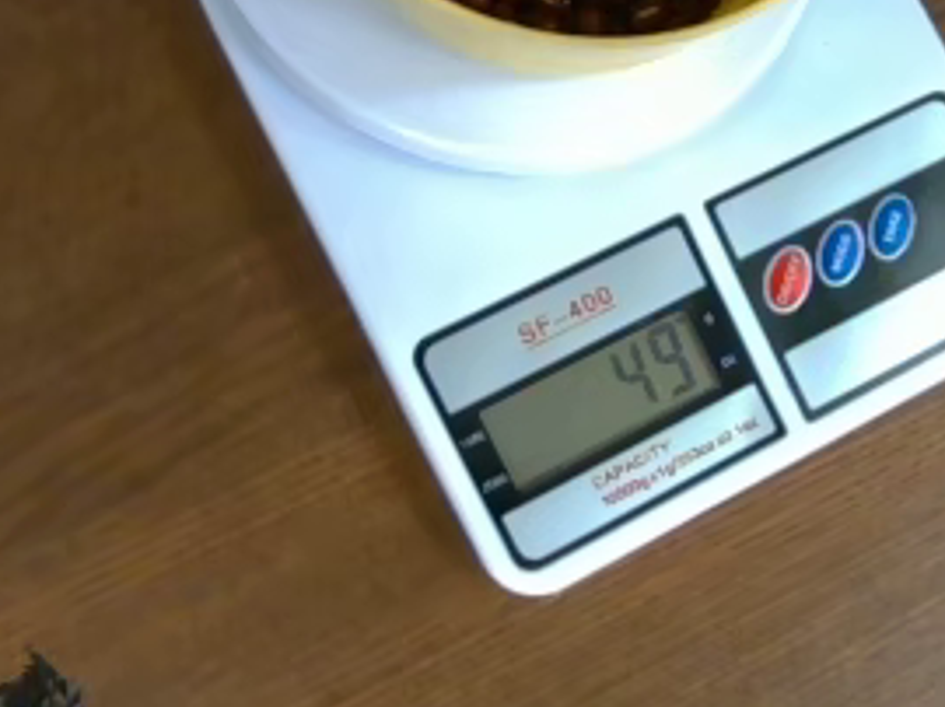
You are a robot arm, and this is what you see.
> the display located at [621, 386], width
20 millimetres
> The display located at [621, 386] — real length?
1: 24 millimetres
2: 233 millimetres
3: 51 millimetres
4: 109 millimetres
3
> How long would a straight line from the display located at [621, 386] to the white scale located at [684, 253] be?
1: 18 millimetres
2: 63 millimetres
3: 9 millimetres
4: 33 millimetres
4
